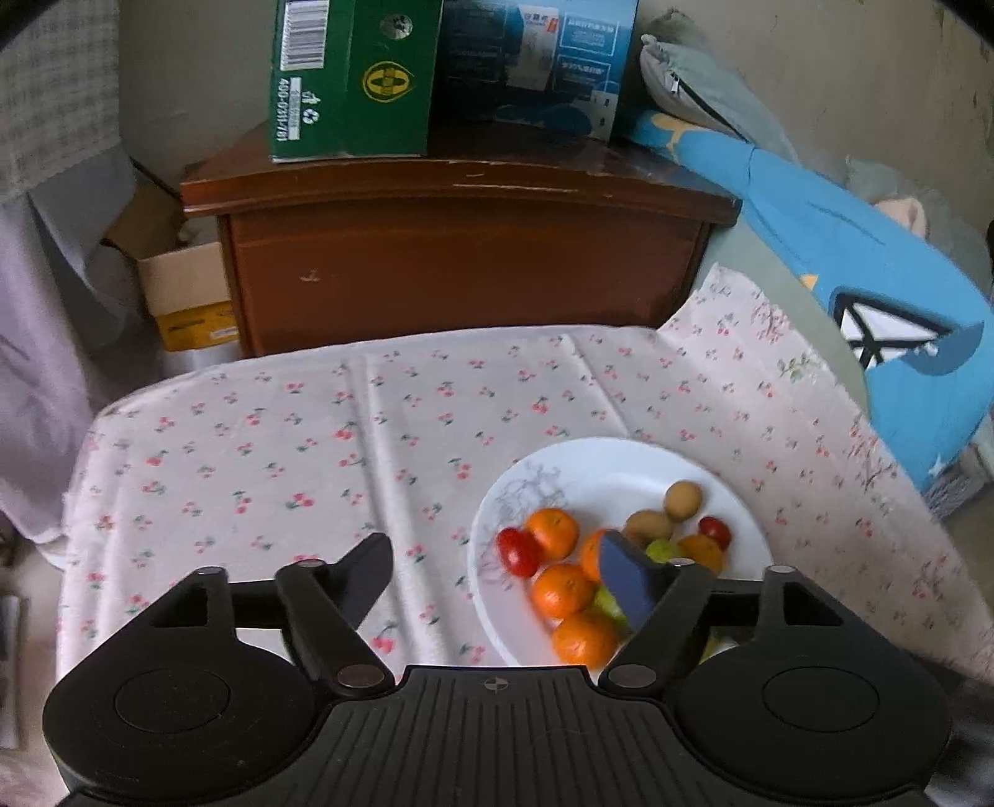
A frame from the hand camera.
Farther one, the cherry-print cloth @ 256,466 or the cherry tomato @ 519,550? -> The cherry-print cloth
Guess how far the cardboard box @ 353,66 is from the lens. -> 221 mm
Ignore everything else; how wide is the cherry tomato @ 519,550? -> 22 mm
